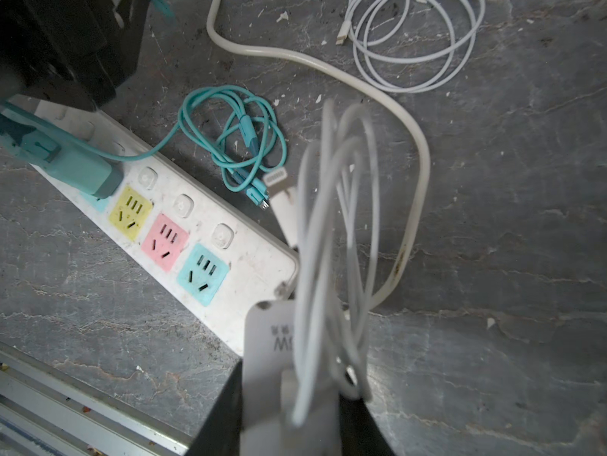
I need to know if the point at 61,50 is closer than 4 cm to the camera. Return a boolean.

false

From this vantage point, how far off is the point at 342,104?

about 20.8 cm

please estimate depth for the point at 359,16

about 20.8 cm

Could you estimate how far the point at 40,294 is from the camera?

about 26.2 cm

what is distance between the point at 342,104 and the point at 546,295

about 18.8 cm

